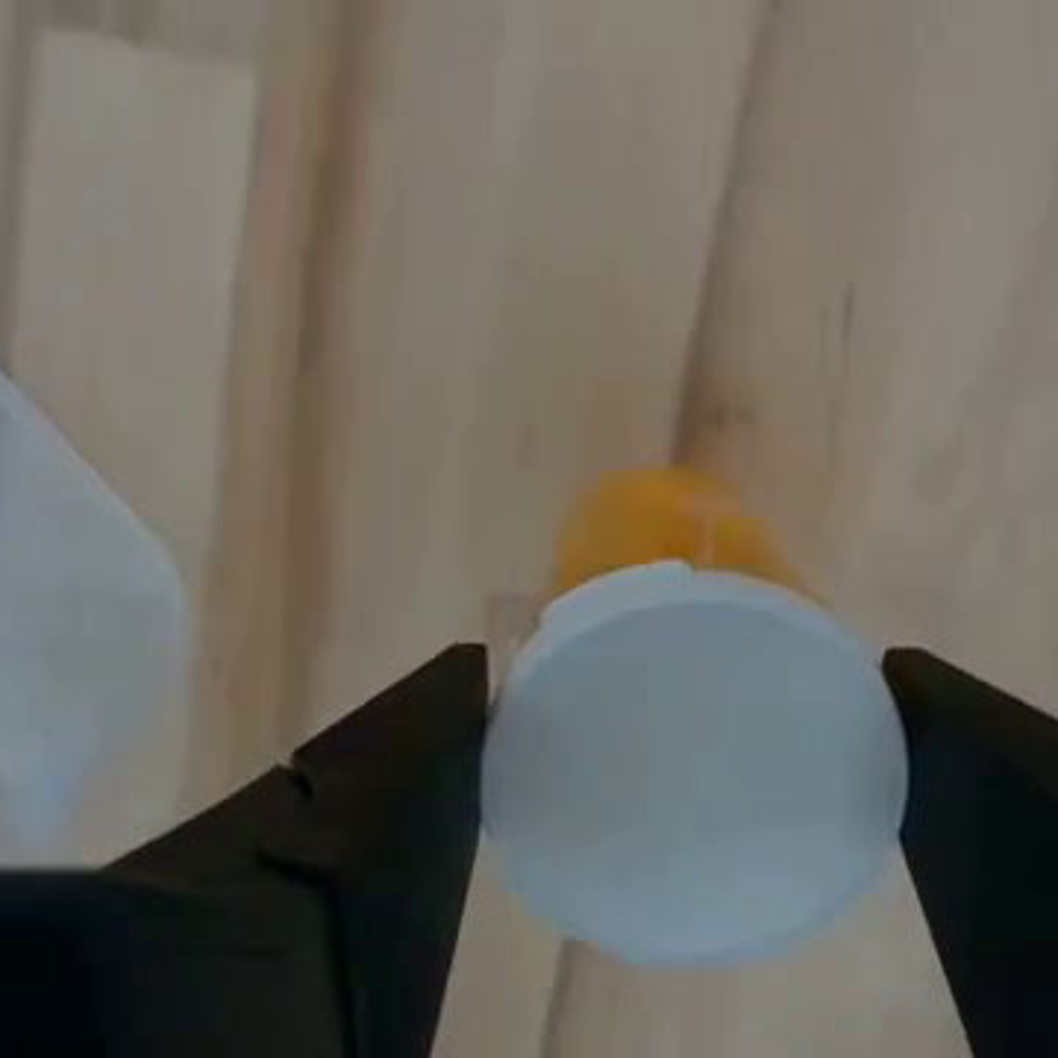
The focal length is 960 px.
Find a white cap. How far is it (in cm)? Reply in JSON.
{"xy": [695, 759], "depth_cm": 9.2}
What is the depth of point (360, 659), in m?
0.207
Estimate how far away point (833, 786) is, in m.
0.093
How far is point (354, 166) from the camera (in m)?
0.186
